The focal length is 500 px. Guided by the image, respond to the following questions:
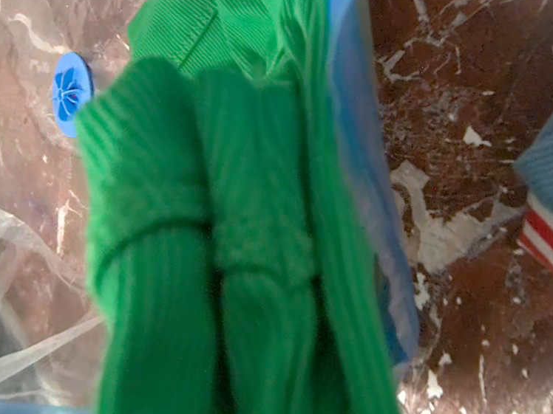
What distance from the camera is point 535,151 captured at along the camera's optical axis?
121mm

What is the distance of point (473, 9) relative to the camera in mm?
160

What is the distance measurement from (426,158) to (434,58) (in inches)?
1.34

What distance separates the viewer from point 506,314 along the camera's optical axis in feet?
0.565

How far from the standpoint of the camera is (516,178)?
0.528ft

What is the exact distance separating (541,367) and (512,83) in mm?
86

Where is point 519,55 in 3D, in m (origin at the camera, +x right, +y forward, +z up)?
(0.079, 0.153, 0.046)

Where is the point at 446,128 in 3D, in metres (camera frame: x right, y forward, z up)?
(0.061, 0.174, 0.027)

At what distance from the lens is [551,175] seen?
4.59 inches

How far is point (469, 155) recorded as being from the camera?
0.170 metres

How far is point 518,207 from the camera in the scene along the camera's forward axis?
162 mm

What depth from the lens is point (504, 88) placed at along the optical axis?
0.158 m

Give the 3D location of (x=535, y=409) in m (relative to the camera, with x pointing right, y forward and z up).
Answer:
(0.084, 0.171, -0.060)

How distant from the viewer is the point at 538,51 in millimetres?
149
